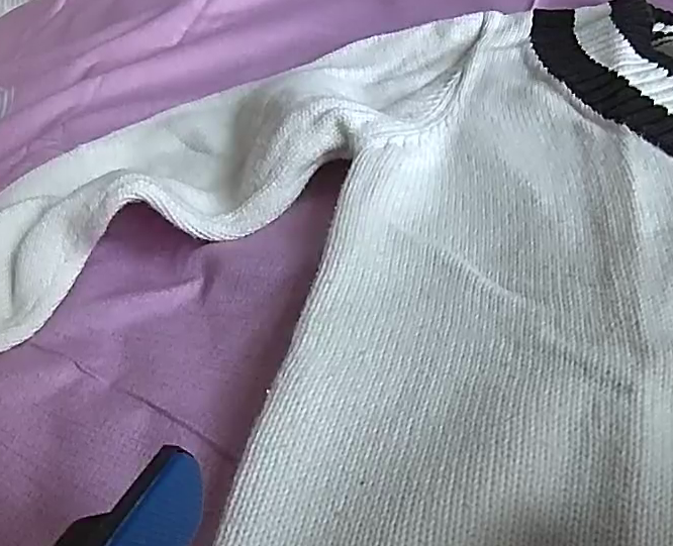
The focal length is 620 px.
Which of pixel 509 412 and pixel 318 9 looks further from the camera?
pixel 318 9

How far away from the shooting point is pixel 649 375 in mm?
139

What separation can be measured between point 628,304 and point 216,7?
14.77 inches

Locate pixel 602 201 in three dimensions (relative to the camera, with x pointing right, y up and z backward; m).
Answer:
(0.087, 0.024, -0.190)

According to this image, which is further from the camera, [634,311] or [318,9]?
[318,9]

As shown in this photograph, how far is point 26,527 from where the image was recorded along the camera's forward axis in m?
0.163

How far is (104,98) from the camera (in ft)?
1.171

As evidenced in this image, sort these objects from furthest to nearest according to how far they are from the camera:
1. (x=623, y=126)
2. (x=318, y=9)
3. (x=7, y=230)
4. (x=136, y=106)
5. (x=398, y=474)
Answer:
(x=318, y=9) > (x=136, y=106) > (x=7, y=230) > (x=623, y=126) > (x=398, y=474)

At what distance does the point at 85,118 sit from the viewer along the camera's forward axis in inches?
13.54

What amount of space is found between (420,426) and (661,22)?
0.273m

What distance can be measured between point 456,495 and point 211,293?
12.3 cm

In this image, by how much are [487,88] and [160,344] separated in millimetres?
176

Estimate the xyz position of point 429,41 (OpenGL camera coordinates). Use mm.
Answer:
(48, 127, -322)

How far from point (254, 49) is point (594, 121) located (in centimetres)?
23.3

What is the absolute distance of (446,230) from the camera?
0.196m

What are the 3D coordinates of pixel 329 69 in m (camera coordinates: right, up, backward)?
(-0.006, 0.108, -0.321)

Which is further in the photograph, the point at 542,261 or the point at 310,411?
the point at 542,261

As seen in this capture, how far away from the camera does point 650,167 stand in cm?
19.5

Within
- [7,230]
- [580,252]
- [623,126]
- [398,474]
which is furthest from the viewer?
[7,230]

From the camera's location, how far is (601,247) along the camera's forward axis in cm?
17.7

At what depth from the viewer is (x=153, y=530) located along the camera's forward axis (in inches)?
3.81

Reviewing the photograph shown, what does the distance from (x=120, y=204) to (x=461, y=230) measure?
0.409ft

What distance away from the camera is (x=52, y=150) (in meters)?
0.323
